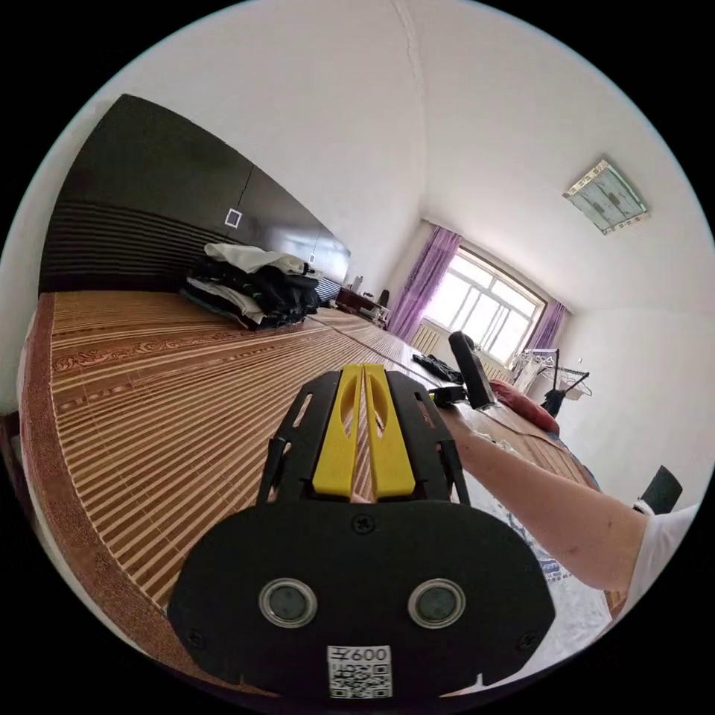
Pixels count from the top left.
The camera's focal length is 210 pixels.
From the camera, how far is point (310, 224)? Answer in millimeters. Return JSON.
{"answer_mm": 1292}

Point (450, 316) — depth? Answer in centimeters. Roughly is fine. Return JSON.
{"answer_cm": 400}

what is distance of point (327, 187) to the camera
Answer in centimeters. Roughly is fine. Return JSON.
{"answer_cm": 125}

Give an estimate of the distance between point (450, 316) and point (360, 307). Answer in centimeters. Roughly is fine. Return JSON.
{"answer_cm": 249}

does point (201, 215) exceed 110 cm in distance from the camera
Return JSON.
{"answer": false}

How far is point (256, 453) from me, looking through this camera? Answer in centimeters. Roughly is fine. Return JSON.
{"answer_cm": 26}

